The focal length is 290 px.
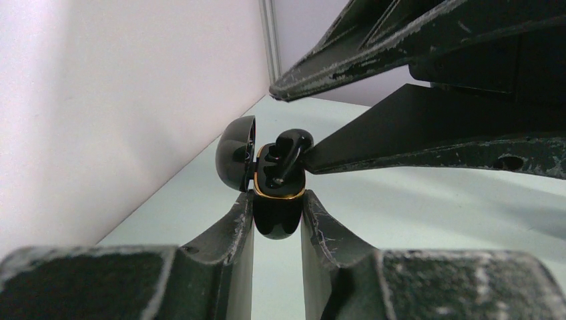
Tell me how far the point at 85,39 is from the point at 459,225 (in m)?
0.632

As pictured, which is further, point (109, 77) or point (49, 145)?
point (109, 77)

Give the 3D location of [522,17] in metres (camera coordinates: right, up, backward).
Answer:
(0.066, 0.040, -0.078)

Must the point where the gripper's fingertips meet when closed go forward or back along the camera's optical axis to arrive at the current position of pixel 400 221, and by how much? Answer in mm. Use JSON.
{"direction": "forward", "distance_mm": 312}

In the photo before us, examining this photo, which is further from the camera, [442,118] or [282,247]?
[442,118]

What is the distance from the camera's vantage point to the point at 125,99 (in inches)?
19.38

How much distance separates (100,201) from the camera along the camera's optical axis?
0.490 metres

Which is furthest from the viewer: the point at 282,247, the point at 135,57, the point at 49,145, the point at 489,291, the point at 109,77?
the point at 135,57

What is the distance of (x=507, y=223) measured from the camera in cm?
44.0

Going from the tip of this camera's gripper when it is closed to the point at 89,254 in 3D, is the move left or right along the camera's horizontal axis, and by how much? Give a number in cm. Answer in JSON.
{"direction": "left", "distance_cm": 2.1}

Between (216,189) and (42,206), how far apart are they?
0.266 meters

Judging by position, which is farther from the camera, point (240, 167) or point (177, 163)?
point (177, 163)

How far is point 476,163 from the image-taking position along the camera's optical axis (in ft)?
0.368

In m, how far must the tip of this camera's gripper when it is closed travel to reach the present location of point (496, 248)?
0.416

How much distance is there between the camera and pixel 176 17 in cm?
54.6

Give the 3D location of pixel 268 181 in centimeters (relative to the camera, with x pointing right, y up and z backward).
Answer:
(-0.7, -0.9, -12.1)

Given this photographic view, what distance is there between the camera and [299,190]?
0.124 metres

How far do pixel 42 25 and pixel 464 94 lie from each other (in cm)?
49.0

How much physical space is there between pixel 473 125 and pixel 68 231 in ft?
1.822

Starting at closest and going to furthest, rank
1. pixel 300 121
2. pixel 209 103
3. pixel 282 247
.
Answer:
pixel 282 247 → pixel 209 103 → pixel 300 121

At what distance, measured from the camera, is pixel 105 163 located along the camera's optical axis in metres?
0.484

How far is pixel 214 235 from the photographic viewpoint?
0.085 meters

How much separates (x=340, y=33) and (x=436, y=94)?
0.052 m

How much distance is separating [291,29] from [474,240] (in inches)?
25.86

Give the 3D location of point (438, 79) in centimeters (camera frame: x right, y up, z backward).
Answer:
(7.3, 3.9, -13.6)

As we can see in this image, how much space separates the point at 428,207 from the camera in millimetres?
477

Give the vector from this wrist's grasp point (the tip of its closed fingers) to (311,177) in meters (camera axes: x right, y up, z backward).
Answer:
(0.053, -0.013, -0.412)
